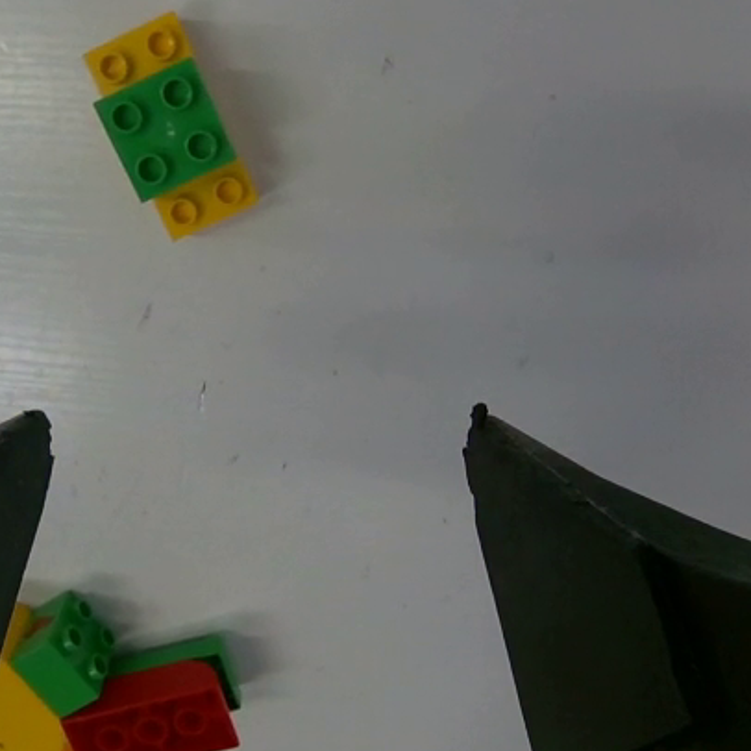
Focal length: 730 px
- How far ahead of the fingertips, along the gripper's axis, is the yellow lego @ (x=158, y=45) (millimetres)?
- 128 millimetres.
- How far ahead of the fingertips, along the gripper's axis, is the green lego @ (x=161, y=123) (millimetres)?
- 101 millimetres.
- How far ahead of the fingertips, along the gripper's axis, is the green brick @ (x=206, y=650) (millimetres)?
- 11 millimetres.
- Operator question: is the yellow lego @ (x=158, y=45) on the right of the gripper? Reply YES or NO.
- NO.
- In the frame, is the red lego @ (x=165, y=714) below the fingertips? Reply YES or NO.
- YES.
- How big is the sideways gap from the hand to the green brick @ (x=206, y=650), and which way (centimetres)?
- Left 2.5 centimetres.
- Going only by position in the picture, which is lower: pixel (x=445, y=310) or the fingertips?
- The fingertips.
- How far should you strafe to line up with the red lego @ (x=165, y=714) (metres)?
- Left 0.040 metres.
